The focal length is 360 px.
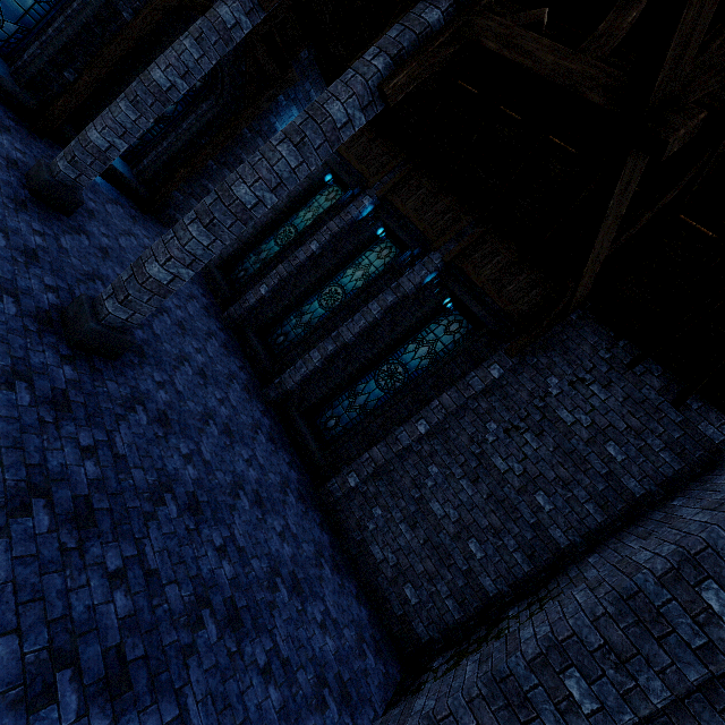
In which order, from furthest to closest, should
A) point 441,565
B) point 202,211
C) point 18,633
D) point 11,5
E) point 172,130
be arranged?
point 172,130 → point 11,5 → point 441,565 → point 202,211 → point 18,633

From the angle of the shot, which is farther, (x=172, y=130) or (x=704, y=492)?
(x=172, y=130)

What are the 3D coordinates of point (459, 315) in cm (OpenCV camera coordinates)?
(235, -114, 880)

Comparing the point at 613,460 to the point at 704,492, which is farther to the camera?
the point at 613,460

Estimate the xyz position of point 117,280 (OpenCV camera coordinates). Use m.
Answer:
(-3.54, -1.19, 5.24)

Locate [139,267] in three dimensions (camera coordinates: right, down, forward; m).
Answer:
(-3.14, -1.33, 5.11)

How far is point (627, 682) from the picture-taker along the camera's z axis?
3.29 m

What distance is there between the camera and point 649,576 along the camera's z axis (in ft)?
11.3

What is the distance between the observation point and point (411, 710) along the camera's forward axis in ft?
13.5

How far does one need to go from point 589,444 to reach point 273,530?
591cm

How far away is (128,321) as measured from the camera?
17.6 feet

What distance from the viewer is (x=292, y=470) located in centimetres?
823

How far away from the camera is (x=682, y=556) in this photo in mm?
3408

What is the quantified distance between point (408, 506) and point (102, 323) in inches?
249

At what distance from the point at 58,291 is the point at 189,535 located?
14.2 ft

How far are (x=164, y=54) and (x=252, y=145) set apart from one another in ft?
17.9

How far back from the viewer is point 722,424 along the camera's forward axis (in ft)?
20.1

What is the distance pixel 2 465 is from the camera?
135 inches

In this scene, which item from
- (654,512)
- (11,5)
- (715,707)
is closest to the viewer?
(715,707)

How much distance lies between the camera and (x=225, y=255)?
472 inches

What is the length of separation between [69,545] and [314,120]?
18.2ft

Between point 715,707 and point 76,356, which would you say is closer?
point 715,707

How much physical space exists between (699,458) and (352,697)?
22.0 feet
